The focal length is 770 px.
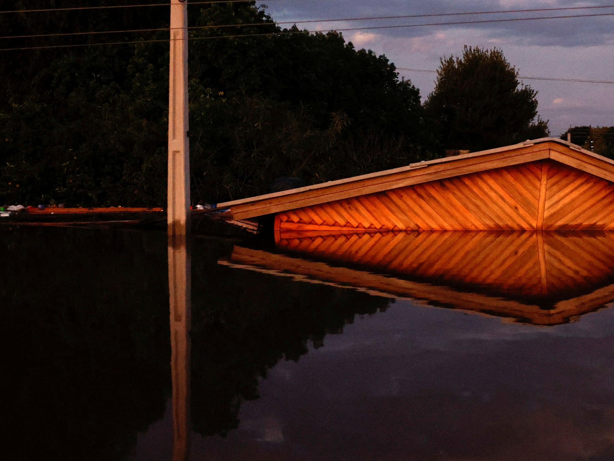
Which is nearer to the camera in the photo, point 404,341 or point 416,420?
point 416,420

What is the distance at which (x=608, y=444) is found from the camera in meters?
4.53

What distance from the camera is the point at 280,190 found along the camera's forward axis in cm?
2089

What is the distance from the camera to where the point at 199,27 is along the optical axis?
29.9 metres

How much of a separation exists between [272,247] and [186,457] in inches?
418

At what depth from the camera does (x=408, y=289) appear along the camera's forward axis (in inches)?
392

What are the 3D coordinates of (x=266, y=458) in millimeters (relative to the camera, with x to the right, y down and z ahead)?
(-223, 1305, 4574)

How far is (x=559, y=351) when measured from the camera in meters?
6.73

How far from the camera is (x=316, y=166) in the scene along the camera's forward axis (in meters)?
25.2

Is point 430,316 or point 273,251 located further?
point 273,251

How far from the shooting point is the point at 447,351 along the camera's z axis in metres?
6.85

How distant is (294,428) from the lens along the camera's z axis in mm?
5069

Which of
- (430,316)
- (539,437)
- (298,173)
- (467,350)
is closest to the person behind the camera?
(539,437)

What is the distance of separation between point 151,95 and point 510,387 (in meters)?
23.9

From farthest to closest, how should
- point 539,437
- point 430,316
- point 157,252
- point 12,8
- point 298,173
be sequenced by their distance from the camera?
point 12,8 → point 298,173 → point 157,252 → point 430,316 → point 539,437

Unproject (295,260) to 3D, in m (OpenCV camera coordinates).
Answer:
(-0.18, 0.50, 13.21)

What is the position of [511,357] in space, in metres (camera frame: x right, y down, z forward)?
(1.77, 1.10, 6.57)

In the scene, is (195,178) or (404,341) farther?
(195,178)

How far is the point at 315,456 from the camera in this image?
4.56 m

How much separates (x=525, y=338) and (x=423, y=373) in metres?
1.57

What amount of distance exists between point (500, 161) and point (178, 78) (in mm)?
7485

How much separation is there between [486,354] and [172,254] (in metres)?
8.67

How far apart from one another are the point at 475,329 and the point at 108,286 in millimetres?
5364
